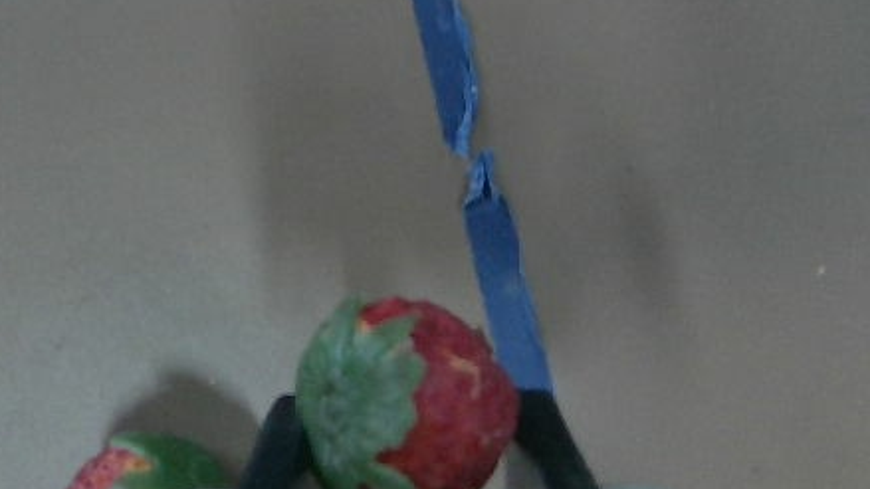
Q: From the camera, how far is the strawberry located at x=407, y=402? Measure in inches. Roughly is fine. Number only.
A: 5
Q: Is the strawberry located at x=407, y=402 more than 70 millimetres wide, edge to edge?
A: no
